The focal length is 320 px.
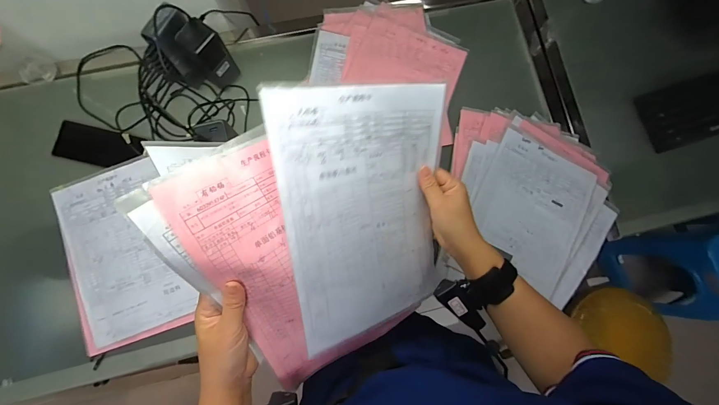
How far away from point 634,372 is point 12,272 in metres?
0.963

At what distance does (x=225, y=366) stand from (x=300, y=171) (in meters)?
0.211

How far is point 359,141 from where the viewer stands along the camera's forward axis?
372 millimetres

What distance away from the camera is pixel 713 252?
103.6cm

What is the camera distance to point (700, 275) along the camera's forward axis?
1.139 meters

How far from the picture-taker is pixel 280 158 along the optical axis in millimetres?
321

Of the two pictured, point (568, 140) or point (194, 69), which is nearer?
point (194, 69)

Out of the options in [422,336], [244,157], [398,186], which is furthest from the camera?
[422,336]

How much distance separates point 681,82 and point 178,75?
1.082 m

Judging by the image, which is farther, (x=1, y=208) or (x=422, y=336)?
(x=1, y=208)

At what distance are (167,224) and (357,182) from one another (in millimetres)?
199

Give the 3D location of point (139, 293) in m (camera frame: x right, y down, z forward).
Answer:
(-0.397, 0.164, 0.568)

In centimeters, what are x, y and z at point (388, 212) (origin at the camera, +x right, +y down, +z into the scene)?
(3.7, 1.4, 41.1)

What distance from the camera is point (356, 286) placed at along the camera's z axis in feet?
1.287

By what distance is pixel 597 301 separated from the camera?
3.215ft

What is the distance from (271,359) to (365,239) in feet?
0.601

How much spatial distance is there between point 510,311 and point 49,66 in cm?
91.2

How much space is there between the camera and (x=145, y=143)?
1.080 ft

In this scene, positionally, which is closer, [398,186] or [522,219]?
[398,186]

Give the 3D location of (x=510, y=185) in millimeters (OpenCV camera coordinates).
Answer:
(302, -33, 632)

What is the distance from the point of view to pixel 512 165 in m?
0.630

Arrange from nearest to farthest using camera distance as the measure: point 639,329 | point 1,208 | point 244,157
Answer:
1. point 244,157
2. point 1,208
3. point 639,329

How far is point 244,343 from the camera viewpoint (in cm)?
32.8
